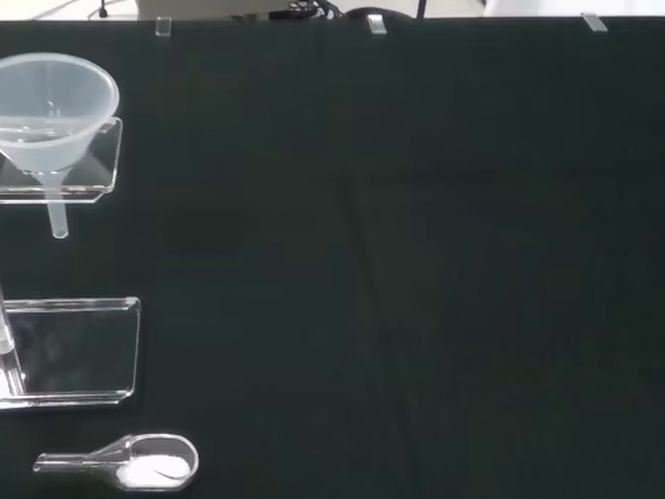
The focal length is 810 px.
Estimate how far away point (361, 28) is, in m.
1.017
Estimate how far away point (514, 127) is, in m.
0.855
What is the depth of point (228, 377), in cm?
59.5
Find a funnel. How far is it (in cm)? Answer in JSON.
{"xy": [37, 105], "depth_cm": 49.0}
